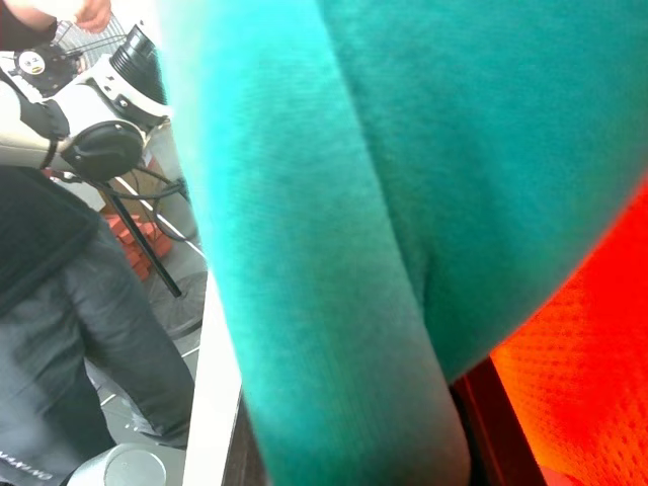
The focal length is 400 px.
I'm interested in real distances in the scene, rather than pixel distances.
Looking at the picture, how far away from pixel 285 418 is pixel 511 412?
36 millimetres

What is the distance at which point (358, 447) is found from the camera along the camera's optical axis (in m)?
0.05

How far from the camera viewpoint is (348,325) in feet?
0.17

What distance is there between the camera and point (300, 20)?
52mm

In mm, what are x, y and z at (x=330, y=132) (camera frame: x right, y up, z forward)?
(2, 15, 53)

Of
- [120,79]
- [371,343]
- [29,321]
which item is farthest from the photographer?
[29,321]

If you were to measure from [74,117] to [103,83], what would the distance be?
3.5cm

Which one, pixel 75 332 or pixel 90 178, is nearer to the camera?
pixel 90 178

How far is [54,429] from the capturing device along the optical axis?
0.58m

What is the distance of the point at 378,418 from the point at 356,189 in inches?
1.17

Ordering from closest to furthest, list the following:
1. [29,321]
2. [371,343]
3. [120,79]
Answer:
[371,343]
[120,79]
[29,321]

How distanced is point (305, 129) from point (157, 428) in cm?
97.7

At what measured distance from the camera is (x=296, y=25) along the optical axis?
0.05 metres

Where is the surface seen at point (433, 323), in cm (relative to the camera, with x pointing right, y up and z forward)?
(1.8, -1.2, 6.1)

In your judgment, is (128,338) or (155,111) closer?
(155,111)

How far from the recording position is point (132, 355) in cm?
75.3

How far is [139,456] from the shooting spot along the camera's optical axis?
0.39 m

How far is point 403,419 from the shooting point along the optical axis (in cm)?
5.2

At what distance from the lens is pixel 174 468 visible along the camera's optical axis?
0.41 meters

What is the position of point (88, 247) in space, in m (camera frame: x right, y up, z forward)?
(-0.361, -0.008, 0.623)

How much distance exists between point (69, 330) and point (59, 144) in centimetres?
40.2

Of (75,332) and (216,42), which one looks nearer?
(216,42)
